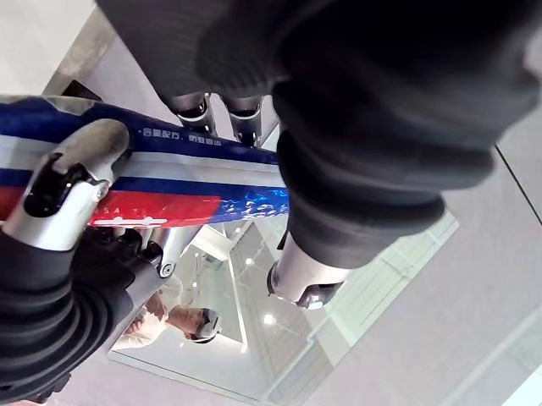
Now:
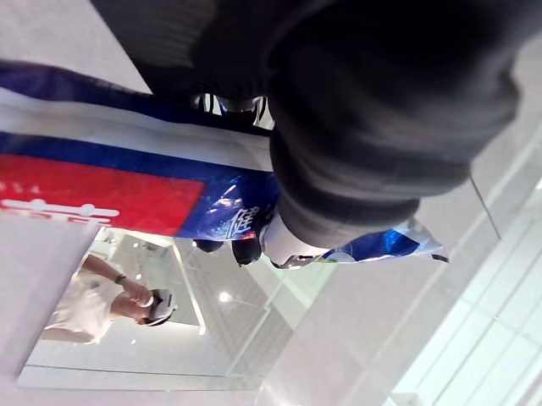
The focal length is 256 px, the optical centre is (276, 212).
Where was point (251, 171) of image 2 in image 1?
moved
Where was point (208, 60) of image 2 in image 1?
on the gripper
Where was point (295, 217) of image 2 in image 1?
on the gripper
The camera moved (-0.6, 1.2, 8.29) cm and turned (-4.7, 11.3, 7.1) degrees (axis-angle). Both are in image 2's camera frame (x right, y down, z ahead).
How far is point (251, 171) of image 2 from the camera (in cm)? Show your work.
In image 1: it moved, so can't triangulate
Estimated depth ~ 10.0 cm
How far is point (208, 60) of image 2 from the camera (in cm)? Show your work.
In image 1: it moves with the camera, so can't triangulate
Estimated depth ~ 6.9 cm
